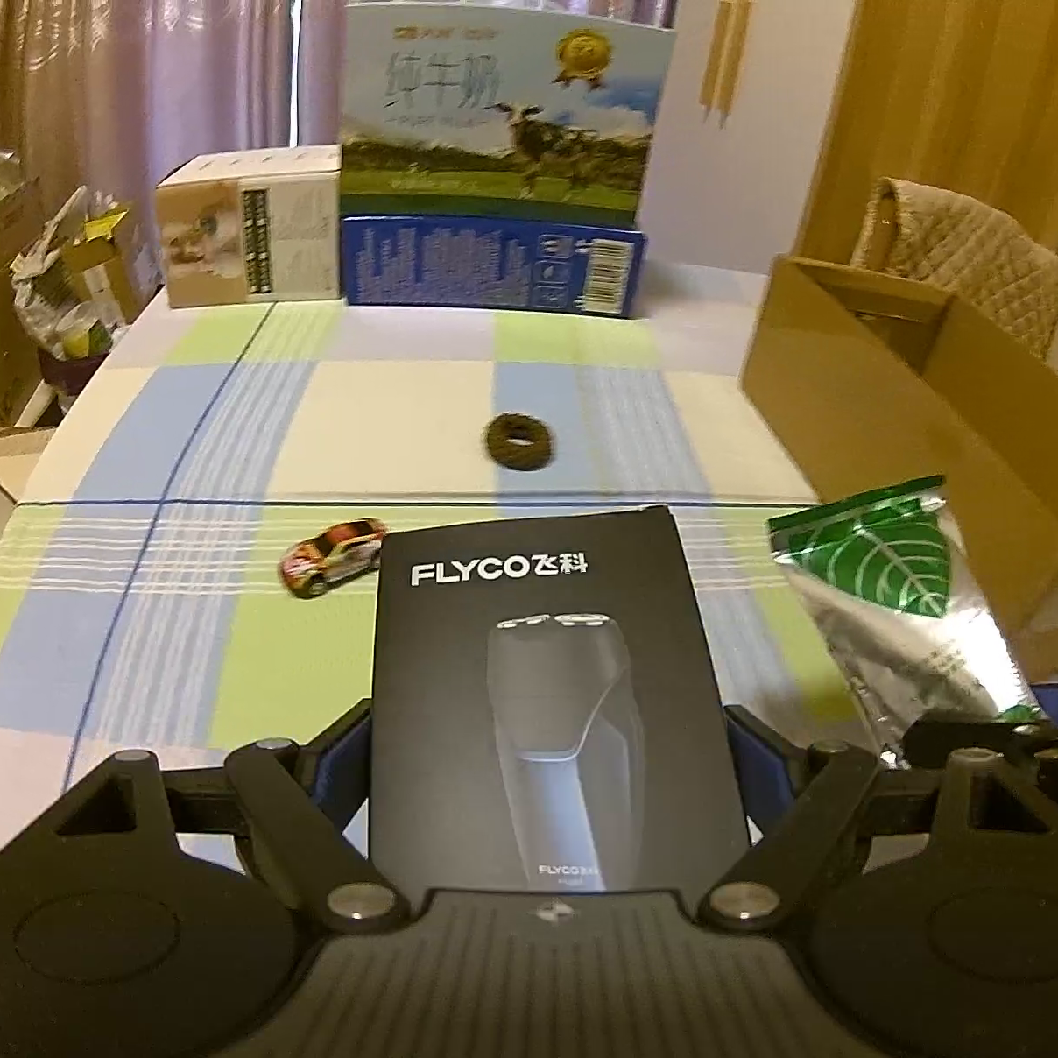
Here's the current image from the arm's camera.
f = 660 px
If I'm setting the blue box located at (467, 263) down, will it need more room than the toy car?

Yes.

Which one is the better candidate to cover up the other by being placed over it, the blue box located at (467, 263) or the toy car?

The blue box.

